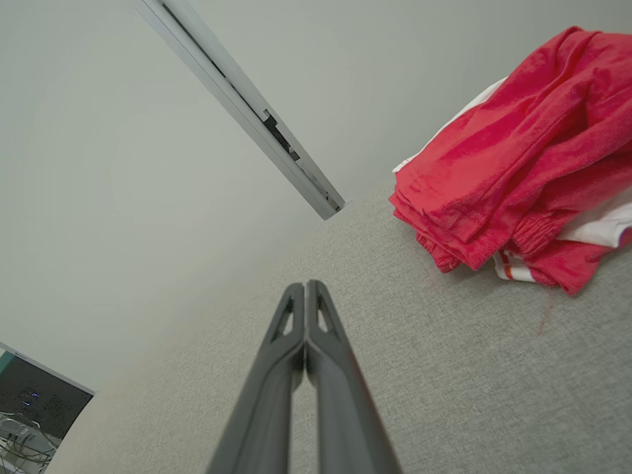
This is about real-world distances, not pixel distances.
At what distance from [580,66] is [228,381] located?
0.365 metres

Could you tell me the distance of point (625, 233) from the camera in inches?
6.57

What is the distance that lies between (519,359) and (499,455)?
1.85 inches

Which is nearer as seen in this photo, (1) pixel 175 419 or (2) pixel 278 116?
(1) pixel 175 419

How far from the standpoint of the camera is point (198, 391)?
340 mm

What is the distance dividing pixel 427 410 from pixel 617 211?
0.146 meters

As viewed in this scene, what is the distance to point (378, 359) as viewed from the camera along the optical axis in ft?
0.725

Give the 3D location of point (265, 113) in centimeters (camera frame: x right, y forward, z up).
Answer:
(-8.4, 52.8, 20.2)

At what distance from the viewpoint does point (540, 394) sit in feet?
0.504

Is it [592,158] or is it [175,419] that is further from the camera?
[175,419]

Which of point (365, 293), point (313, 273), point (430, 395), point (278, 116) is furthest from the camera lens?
point (278, 116)

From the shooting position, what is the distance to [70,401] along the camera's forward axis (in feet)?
4.607

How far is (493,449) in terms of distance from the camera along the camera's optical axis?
15.1 centimetres

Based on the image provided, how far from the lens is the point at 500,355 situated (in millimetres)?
176

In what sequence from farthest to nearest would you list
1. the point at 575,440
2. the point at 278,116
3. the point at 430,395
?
the point at 278,116 → the point at 430,395 → the point at 575,440

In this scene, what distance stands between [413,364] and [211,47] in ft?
1.634

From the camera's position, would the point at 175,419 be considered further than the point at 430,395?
Yes

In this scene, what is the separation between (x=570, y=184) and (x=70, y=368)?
46.30 inches

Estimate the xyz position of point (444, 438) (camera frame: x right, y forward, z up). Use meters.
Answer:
(0.065, 0.166, -0.102)

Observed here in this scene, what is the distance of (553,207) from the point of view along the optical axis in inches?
6.85

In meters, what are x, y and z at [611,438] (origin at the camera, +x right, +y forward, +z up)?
(0.119, 0.129, -0.081)

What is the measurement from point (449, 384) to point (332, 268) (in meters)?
0.176

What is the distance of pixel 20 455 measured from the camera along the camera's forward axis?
1.282 m
